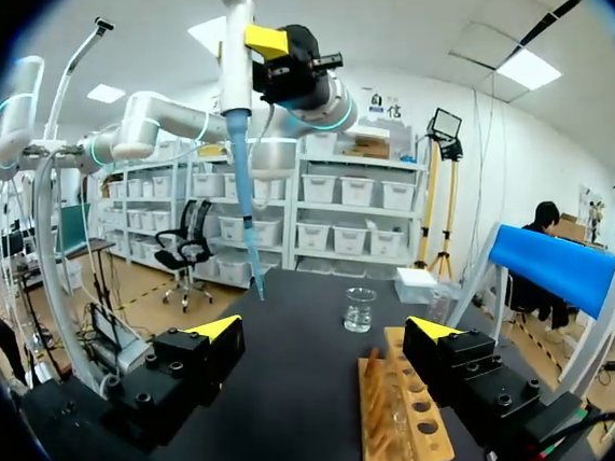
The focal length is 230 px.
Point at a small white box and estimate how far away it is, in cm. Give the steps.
Position in the image: (319, 186)
Endpoints: (304, 187), (333, 189)
Apparent span = sqrt((333 - 304)^2 + (189 - 187)^2) = 29 px
True span: about 24.8 cm
Depth = focal length * true span / apparent span = 230 * 24.8 / 29 = 196.7 cm
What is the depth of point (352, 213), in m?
2.310
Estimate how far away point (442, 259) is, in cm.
191.8
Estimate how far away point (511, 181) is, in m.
2.091
